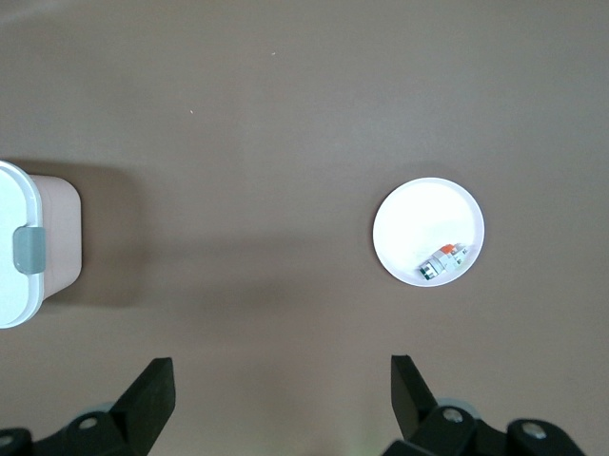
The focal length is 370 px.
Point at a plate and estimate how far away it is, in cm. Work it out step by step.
Location: (430, 213)
Edges: (373, 232), (483, 232)
Size in pixels = 483 - 373 = 110 px
Real size ≈ 18.4 cm
Depth = focal length × real size / size in pixels = 370 × 18.4 / 110 = 61.9 cm
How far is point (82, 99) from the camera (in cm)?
62.4
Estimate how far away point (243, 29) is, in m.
0.599
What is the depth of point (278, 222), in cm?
63.9
